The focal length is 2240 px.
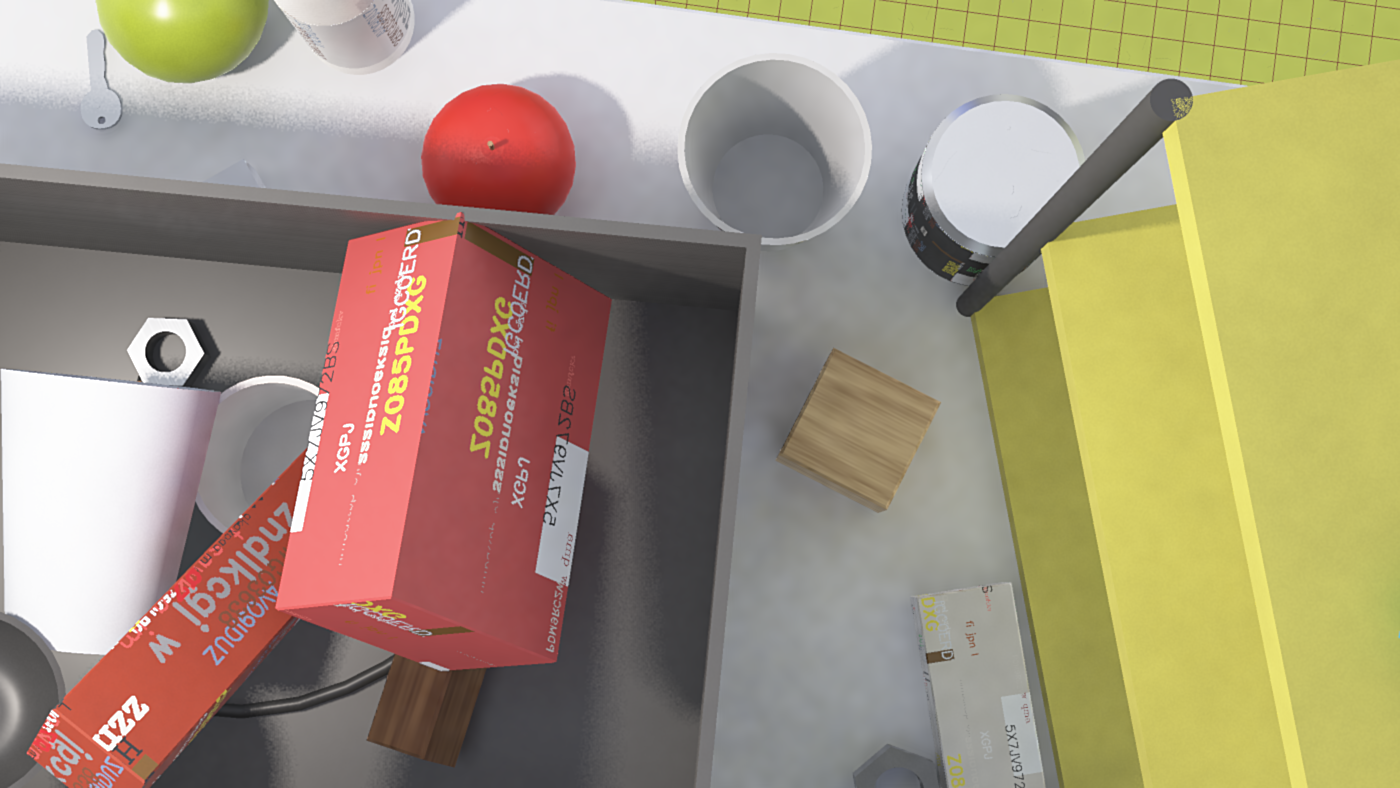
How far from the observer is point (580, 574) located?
43.01 inches

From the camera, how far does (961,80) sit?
1.114m

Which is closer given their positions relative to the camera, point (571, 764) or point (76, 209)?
point (76, 209)

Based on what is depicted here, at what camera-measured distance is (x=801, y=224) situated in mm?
1105

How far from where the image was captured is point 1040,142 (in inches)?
39.38

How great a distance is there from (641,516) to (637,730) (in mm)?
103

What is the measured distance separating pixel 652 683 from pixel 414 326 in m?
0.282

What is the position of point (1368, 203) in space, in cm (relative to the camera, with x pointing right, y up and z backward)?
(18.5, 5.3, -62.2)

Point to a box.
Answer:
(448,449)

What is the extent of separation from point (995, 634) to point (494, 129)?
0.334 meters

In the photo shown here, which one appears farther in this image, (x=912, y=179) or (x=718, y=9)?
(x=718, y=9)

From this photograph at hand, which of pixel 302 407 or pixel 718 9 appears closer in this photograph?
pixel 302 407

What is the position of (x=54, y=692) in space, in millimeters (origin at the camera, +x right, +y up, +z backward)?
(-265, -123, -923)

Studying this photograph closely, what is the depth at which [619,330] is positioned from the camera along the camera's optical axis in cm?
110.2

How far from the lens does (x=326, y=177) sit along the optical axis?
43.74 inches

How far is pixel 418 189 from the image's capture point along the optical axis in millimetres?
1110

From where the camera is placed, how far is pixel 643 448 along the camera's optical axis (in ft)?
3.599

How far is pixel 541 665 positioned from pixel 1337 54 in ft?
3.952
